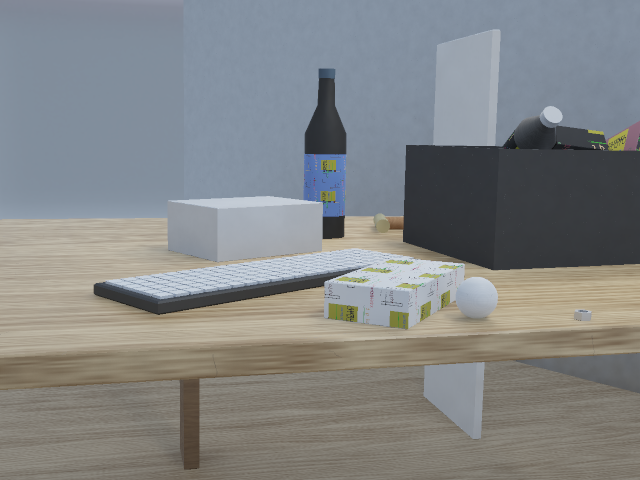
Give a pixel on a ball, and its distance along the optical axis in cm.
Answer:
[476, 297], 78.0 cm

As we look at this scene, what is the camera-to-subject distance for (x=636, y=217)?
116.5cm

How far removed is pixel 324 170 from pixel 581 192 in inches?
17.75

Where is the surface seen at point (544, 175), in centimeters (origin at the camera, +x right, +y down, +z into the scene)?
(31.8, -9.1, 110.3)

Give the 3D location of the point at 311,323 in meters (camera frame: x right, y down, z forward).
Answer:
(-0.008, 0.082, 0.768)

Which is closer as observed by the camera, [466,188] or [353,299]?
[353,299]

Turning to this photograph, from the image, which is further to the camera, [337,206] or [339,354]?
[337,206]

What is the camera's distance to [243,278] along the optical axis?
2.976 feet

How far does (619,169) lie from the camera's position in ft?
3.75

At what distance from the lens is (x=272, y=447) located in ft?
9.24

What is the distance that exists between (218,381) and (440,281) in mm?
2848

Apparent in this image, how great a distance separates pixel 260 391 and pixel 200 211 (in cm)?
239.1

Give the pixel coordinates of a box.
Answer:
(244, 227)

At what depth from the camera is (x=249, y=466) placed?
2.65m

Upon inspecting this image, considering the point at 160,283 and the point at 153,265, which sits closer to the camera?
the point at 160,283

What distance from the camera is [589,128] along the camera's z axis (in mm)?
3575

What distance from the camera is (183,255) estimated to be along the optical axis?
3.859 feet

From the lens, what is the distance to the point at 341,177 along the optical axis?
139.5 cm

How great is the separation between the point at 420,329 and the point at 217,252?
44.3cm
